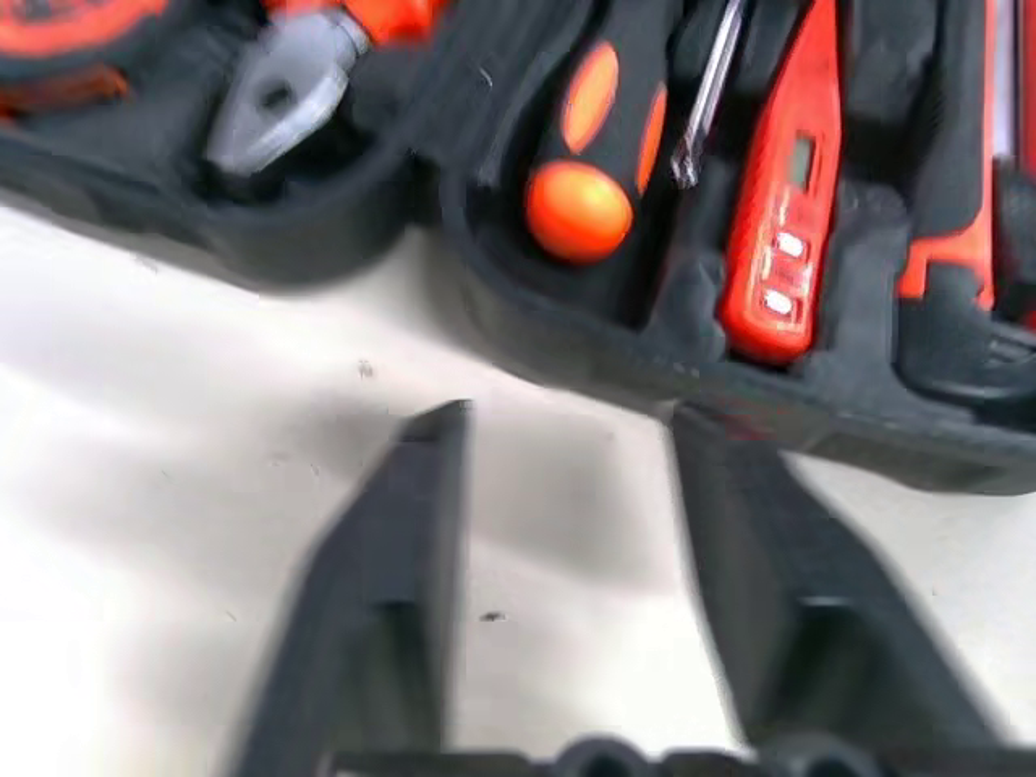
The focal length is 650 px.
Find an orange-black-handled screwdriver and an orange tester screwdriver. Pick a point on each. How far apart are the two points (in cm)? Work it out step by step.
Orange-black-handled screwdriver: pixel (599, 152), depth ≈ 12.3 cm
Orange tester screwdriver: pixel (782, 219), depth ≈ 12.1 cm
Gap across the image ≈ 3.7 cm
Depth gap = 12.3 - 12.1 = 0.2 cm
Total distance = √(gap across the image² + depth gap²) = √(3.7² + 0.2²) = 3.7 cm
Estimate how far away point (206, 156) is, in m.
0.12
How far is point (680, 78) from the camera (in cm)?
14.7
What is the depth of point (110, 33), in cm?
13.2
